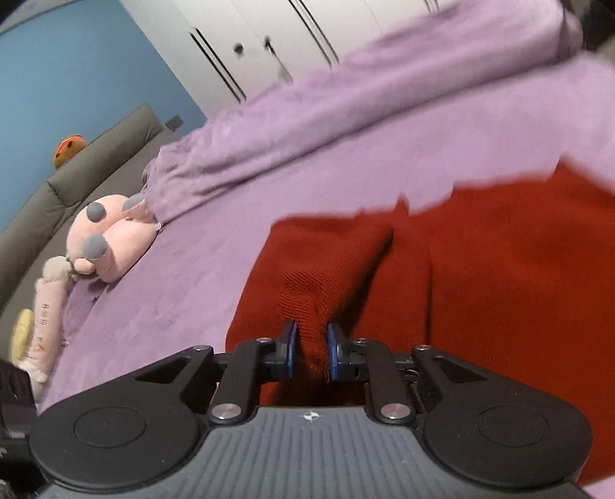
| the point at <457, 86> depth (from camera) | 0.41 metres |
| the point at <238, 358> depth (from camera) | 0.08 metres |
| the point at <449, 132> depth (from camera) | 0.35 metres |
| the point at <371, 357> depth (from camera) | 0.09 metres |
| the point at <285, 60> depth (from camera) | 1.70 metres |
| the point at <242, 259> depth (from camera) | 0.41 metres |
